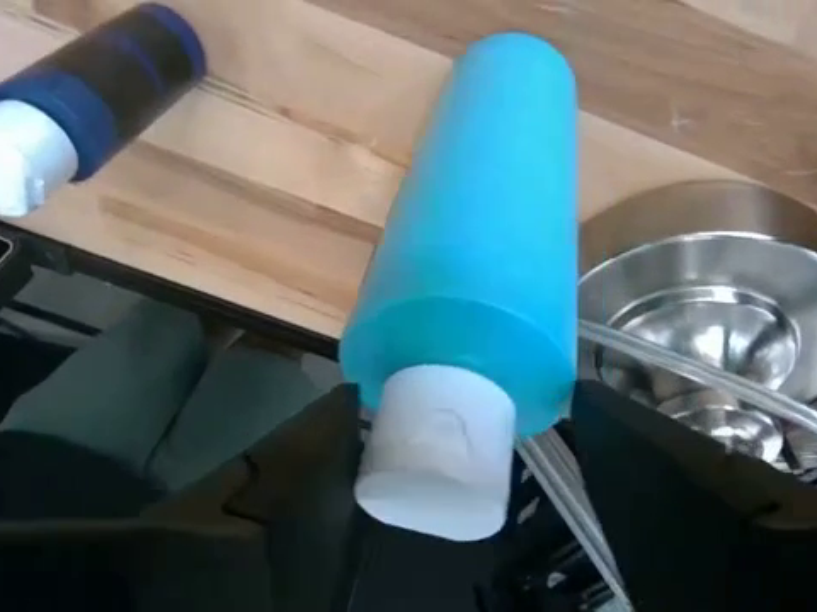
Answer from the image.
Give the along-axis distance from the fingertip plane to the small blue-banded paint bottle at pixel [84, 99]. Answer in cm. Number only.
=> 7.9
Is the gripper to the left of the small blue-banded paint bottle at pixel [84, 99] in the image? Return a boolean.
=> False
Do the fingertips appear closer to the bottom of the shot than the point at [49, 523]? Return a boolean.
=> False
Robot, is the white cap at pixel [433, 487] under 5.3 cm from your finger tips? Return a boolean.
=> True
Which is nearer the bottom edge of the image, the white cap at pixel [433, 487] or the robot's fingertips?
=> The white cap at pixel [433, 487]
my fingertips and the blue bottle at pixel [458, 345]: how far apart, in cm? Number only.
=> 1.7
